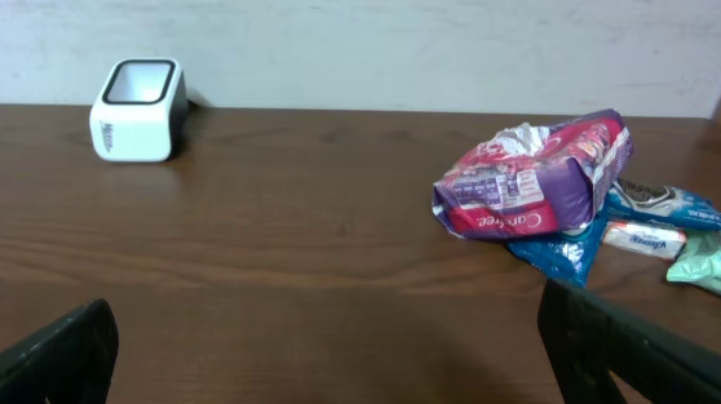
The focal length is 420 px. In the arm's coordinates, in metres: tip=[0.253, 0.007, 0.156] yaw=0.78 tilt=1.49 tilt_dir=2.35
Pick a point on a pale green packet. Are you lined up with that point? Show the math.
Pale green packet: pixel (707, 258)
Spot straight below the gripper: below the image
Error right in the image ≈ 0.296 m
Error up in the image ≈ 0.178 m
Image right, in the arm's axes = (cos(yaw), sin(yaw)) = (cos(0.78), sin(0.78)) = (0.711, 0.703)
Image up, in the arm's axes = (-sin(yaw), cos(yaw)) = (-0.703, 0.711)
Move = error right * image right + error up * image up = 0.296 * (0.711, 0.703) + 0.178 * (-0.703, 0.711) = (0.085, 0.335) m
Goal = tip + move = (0.253, 0.007) + (0.085, 0.335) = (0.338, 0.342) m
Length of the move = sqrt(0.085^2 + 0.335^2) = 0.346 m
Lined up (within 0.02 m)? 0.346 >= 0.02, so no
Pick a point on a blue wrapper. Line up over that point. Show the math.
Blue wrapper: pixel (571, 252)
Spot straight below the gripper: below the image
Error right in the image ≈ 0.200 m
Error up in the image ≈ 0.188 m
Image right, in the arm's axes = (cos(yaw), sin(yaw)) = (cos(0.78), sin(0.78)) = (0.711, 0.703)
Image up, in the arm's axes = (-sin(yaw), cos(yaw)) = (-0.703, 0.711)
Move = error right * image right + error up * image up = 0.200 * (0.711, 0.703) + 0.188 * (-0.703, 0.711) = (0.010, 0.274) m
Goal = tip + move = (0.253, 0.007) + (0.010, 0.274) = (0.263, 0.281) m
Length of the move = sqrt(0.010^2 + 0.274^2) = 0.274 m
Lined up already (within 0.02 m)? 0.274 >= 0.02, so no
